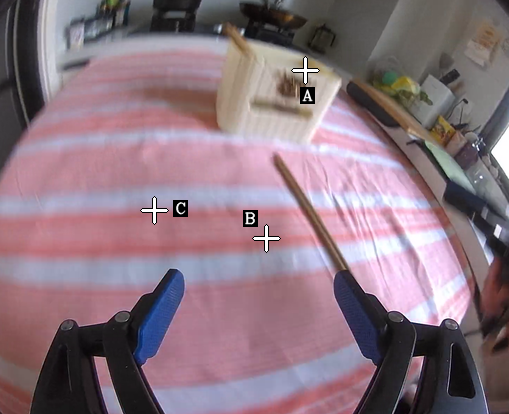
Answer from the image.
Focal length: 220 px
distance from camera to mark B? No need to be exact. 8 inches
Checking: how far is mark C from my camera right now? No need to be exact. 8 inches
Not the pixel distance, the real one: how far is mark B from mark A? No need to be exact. 8 inches
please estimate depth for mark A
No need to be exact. 9 inches
